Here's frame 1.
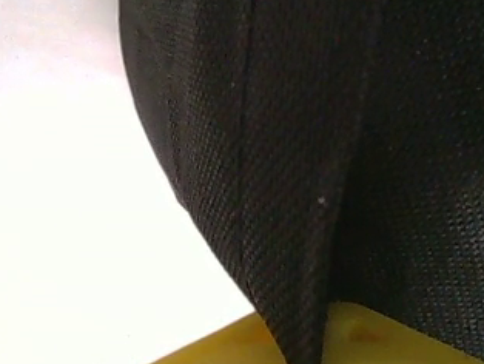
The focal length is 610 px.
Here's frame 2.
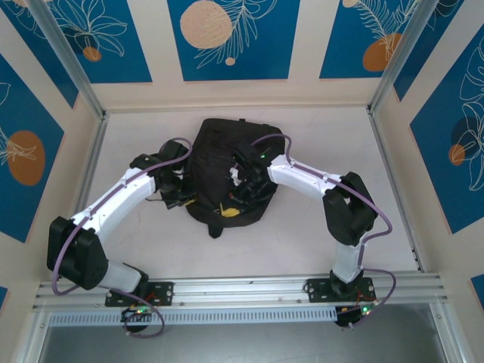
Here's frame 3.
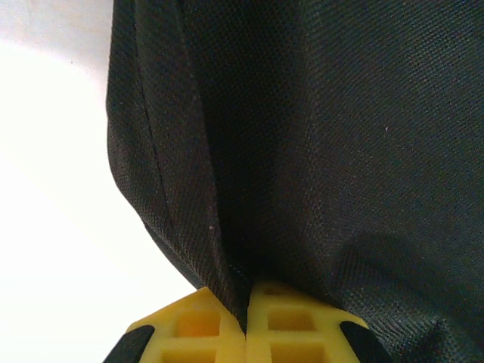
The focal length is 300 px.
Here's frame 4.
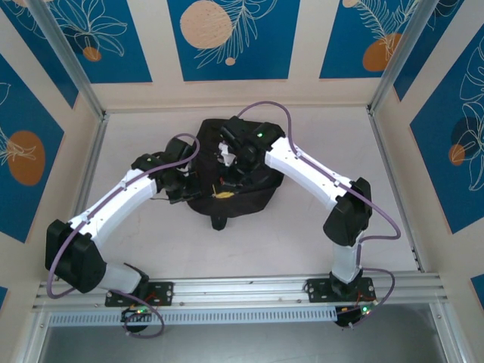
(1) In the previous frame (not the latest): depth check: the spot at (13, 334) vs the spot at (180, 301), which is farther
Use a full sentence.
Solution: In terms of distance to the camera, between the spot at (13, 334) and the spot at (180, 301) the larger belongs to the spot at (13, 334).
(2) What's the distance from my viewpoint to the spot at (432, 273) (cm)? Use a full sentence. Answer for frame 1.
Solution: The camera sees the spot at (432, 273) at a depth of 8.8 cm.
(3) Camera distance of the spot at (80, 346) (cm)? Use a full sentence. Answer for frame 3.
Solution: Seen from the camera, the spot at (80, 346) lies at a depth of 22.5 cm.
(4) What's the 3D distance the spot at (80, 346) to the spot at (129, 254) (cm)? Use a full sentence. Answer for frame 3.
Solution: The straight-line distance between the spot at (80, 346) and the spot at (129, 254) is 8.4 cm.
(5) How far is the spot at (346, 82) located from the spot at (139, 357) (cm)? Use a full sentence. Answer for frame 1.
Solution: The spot at (346, 82) and the spot at (139, 357) are 20.0 cm apart.
